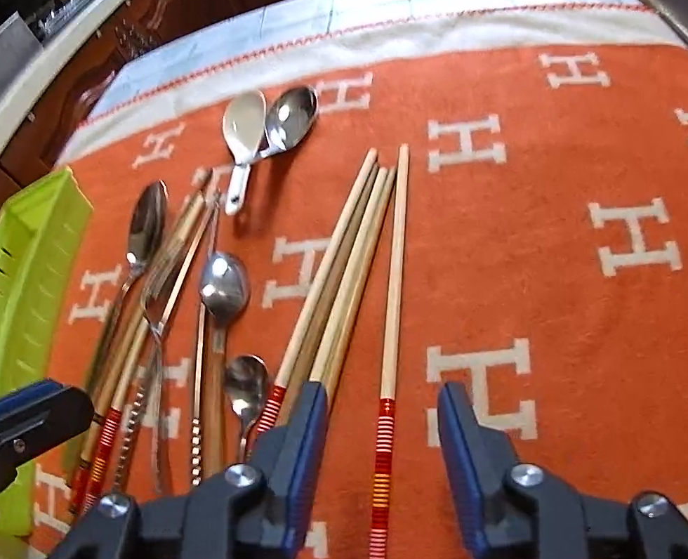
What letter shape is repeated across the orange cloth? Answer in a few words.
A capital letter H
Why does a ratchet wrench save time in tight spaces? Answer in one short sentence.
It can turn a fastener with short back-and-forth swings without being lifted off and repositioned.
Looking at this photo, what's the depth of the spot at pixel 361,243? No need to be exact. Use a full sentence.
In this image, the depth of the spot at pixel 361,243 is roughly 223 mm.
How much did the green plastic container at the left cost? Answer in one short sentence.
I can't tell its price from the photo.
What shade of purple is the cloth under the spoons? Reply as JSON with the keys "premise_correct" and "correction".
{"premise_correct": false, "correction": "The cloth under the spoons is orange, not purple."}
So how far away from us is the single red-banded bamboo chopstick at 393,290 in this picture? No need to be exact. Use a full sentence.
The range from the camera to the single red-banded bamboo chopstick at 393,290 is 204 mm.
